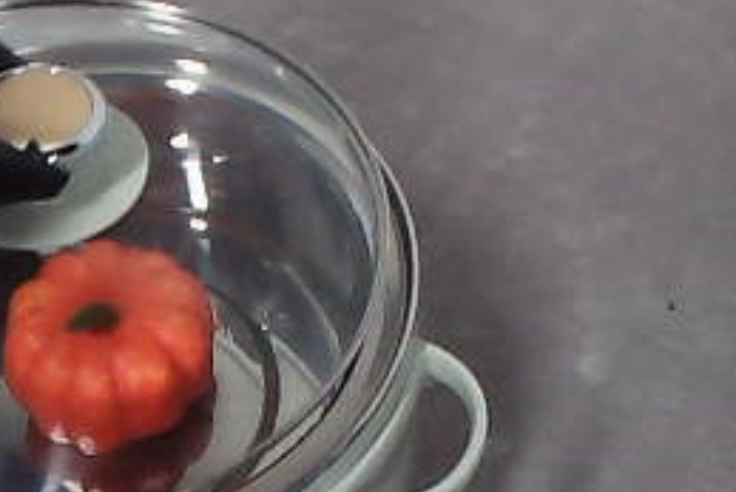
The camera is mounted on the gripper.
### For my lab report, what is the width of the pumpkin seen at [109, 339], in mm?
I'd estimate 78 mm.

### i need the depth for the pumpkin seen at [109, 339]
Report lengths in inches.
It's about 18.6 in away.

